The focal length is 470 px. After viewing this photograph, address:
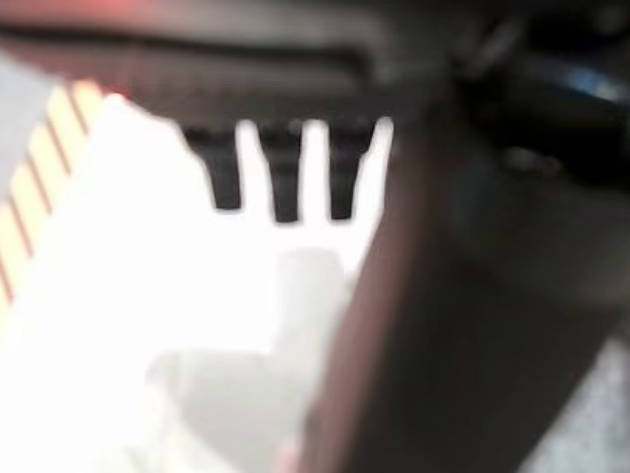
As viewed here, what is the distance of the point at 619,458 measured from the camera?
0.410 meters

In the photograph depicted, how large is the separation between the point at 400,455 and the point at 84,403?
496 mm

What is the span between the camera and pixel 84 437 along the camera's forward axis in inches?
18.76

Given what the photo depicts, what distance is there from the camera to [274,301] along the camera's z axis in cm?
49.5

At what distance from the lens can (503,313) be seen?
0.199 feet

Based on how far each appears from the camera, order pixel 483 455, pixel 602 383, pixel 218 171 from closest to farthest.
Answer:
pixel 483 455 → pixel 218 171 → pixel 602 383

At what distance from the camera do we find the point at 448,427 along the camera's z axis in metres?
0.076

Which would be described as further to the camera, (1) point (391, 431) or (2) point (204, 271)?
(2) point (204, 271)

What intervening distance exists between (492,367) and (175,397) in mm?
470

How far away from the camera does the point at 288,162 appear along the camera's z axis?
0.153 meters

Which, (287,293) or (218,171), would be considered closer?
(218,171)

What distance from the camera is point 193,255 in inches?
20.40

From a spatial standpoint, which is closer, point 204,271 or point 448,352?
point 448,352

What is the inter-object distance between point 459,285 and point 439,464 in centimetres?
4.1

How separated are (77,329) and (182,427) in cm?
16.2

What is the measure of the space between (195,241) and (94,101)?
229 millimetres

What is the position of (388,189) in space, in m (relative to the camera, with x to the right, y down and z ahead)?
(0.011, -0.007, 0.074)

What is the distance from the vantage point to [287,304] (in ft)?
1.616

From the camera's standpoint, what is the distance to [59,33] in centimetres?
5.4

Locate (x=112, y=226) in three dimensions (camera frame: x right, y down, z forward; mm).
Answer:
(-231, -11, 540)

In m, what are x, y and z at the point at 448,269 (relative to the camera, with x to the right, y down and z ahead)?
(0.017, 0.004, 0.061)

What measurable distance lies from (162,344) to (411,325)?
1.553 feet

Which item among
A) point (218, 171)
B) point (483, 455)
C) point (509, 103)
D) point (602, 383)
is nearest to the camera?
point (509, 103)
